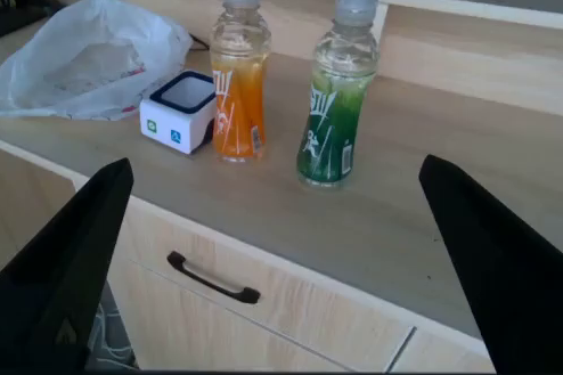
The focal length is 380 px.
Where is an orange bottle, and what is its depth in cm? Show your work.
Location: (237, 76)
Opposite edges: (212, 70), (264, 70)
Span in the image = 264 - 212 = 52 px
Real span ≈ 6.0 cm
Distance from the camera = focal length × real span / span in the image = 380 × 6.0 / 52 = 43.8 cm
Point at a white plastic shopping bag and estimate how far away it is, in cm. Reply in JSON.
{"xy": [83, 58], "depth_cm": 76.1}
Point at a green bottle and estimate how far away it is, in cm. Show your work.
Location: (336, 91)
Opposite edges: (313, 79), (367, 87)
Span in the image = √((367 - 313)² + (87 - 79)²) = 55 px
Real span ≈ 5.7 cm
Distance from the camera = focal length × real span / span in the image = 380 × 5.7 / 55 = 39.4 cm
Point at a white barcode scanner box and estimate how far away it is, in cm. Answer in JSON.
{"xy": [177, 112], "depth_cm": 50.7}
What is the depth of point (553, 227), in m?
0.461
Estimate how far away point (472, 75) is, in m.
0.664
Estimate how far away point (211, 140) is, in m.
0.564
